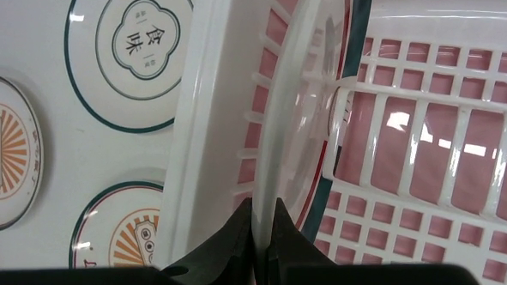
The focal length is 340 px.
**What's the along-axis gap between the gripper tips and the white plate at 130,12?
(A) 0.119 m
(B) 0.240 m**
B

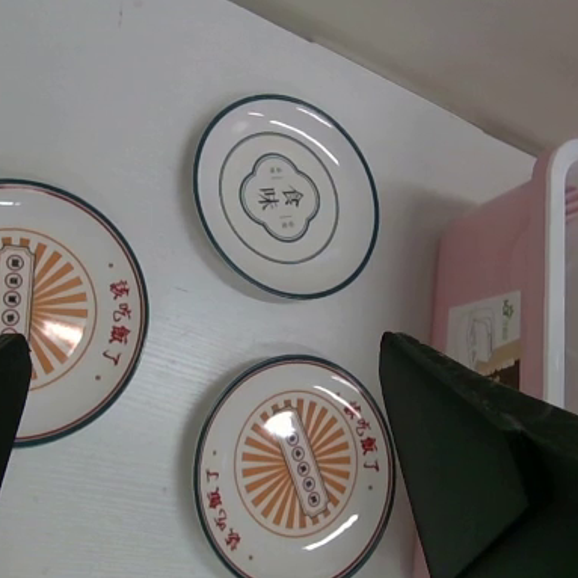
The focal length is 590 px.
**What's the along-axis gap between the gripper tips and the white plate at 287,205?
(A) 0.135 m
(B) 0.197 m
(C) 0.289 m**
C

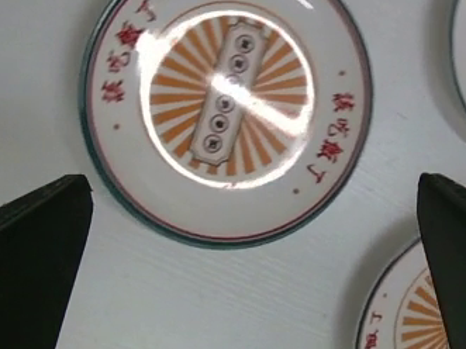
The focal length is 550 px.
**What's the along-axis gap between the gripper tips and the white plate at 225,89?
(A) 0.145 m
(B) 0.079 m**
A

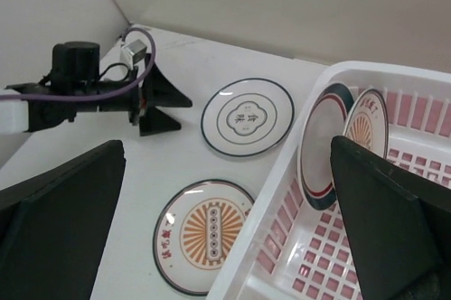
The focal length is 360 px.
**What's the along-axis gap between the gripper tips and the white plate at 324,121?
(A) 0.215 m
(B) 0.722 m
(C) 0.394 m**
A

